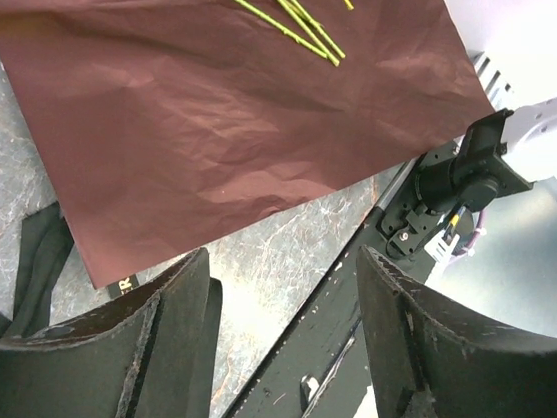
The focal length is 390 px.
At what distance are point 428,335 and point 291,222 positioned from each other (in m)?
0.359

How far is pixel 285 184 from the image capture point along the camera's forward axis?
0.434m

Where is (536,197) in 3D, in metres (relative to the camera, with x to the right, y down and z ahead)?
(0.431, -0.019, 0.639)

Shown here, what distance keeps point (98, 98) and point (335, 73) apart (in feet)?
0.938

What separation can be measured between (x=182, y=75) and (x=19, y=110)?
14.9cm

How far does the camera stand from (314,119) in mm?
468

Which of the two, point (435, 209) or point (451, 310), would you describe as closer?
point (451, 310)

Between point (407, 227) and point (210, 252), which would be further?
point (407, 227)

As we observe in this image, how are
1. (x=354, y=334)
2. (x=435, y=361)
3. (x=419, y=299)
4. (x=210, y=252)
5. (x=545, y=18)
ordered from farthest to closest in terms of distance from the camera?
(x=545, y=18) > (x=354, y=334) > (x=210, y=252) > (x=419, y=299) > (x=435, y=361)

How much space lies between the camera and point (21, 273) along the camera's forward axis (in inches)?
12.42

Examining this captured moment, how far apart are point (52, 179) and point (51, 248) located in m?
0.057

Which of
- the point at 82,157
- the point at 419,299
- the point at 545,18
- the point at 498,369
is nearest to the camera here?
the point at 498,369

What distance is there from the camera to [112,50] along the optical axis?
1.231ft

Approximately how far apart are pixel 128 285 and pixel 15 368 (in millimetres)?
321

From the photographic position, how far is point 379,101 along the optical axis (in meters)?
0.520

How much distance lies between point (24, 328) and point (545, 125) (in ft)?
1.555

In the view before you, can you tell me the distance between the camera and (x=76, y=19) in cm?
37.0

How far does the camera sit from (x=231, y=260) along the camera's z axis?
395mm

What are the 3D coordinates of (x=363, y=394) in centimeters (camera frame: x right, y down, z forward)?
(9.3, 20.3, 42.5)

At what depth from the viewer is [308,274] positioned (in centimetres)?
42.9

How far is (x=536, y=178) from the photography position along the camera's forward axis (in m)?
0.380

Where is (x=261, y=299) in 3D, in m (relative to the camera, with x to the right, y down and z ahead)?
(-0.017, 0.092, 0.401)

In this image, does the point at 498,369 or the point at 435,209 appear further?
the point at 435,209
